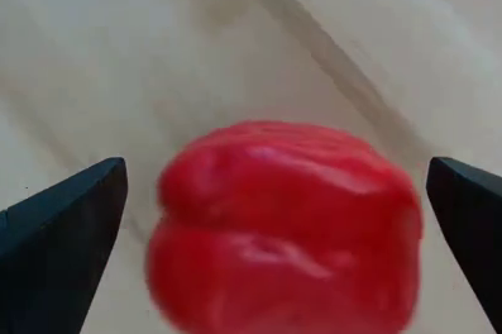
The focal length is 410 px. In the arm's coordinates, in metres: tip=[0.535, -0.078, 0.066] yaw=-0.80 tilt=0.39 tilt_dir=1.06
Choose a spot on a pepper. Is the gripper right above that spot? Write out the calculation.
Pepper: at (281, 233)
Where the gripper would land: (289, 172)
Error right in the image ~ -0.003 m
Error up in the image ~ -0.018 m
Image right, in the arm's axes = (cos(yaw), sin(yaw)) = (cos(-0.80), sin(-0.80)) = (0.697, -0.717)
Image up, in the arm's axes = (-sin(yaw), cos(yaw)) = (0.717, 0.697)
Move = error right * image right + error up * image up = -0.003 * (0.697, -0.717) + (-0.018) * (0.717, 0.697) = (-0.015, -0.010) m
Goal = tip + move = (0.535, -0.078) + (-0.015, -0.010) = (0.520, -0.088) m
Length of the move = sqrt((-0.015)**2 + (-0.010)**2) = 0.018 m
Lined up (within 0.02 m)? 0.018 < 0.02, so yes
